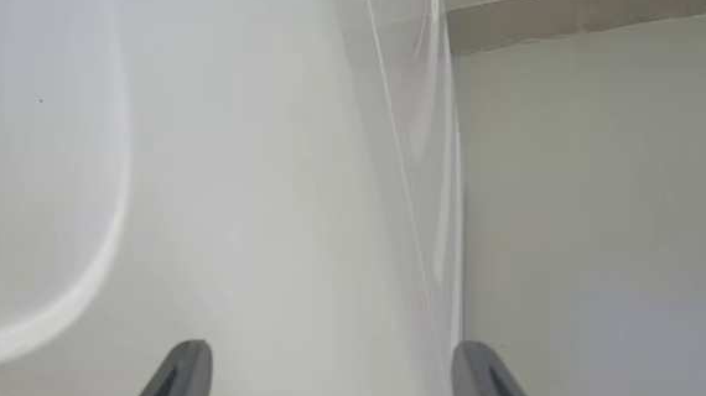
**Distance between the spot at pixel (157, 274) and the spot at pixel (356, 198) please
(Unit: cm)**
Around 9.8 cm.

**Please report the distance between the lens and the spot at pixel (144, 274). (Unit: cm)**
Around 25.1 cm.

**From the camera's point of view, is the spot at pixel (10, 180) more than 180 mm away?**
Yes.

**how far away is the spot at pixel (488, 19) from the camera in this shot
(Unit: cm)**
Around 86.0 cm.

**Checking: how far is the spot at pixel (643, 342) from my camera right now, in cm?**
Around 48.8 cm.

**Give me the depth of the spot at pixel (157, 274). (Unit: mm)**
Around 250 mm.

